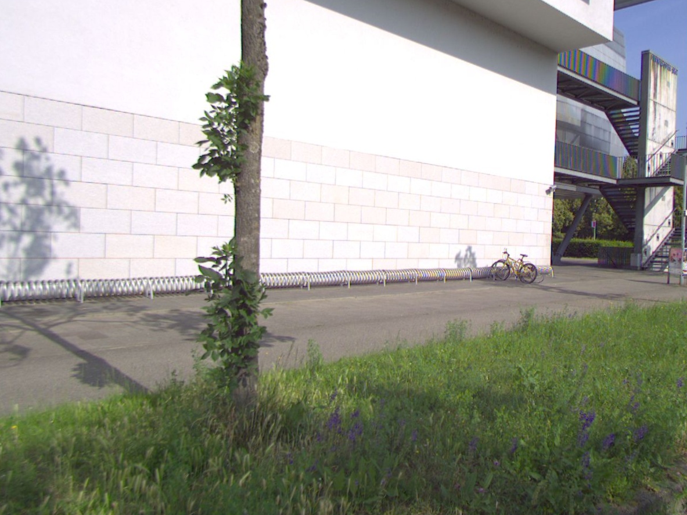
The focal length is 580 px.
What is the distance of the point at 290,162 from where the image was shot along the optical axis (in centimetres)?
1410

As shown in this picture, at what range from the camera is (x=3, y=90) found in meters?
10.4

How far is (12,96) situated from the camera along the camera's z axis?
10539 mm

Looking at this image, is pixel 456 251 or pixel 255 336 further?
pixel 456 251

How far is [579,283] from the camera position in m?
17.7

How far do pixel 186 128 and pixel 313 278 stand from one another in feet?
14.4

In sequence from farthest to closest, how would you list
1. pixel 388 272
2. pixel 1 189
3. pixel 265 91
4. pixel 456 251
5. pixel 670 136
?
pixel 670 136
pixel 456 251
pixel 388 272
pixel 1 189
pixel 265 91

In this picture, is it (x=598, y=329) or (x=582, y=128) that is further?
(x=582, y=128)

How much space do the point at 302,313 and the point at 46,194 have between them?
16.8 ft

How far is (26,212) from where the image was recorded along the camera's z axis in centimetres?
1075

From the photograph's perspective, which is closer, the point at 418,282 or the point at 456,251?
the point at 418,282

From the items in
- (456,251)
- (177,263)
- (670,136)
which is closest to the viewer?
(177,263)

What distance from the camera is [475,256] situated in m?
18.8

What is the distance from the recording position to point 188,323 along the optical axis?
8.80m

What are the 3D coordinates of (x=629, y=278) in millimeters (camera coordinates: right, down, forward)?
(10456, 740, 20131)

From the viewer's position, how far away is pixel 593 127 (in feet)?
101

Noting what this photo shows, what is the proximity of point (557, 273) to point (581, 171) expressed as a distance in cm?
509

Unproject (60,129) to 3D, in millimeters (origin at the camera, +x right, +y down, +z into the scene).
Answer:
(-5060, -2241, 10951)

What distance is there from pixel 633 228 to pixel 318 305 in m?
26.7

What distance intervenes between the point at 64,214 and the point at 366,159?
7.49 metres

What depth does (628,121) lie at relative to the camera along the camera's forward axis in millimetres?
29971

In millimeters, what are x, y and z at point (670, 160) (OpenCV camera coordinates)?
(16896, -4818, 28179)

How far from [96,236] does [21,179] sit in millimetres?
1527
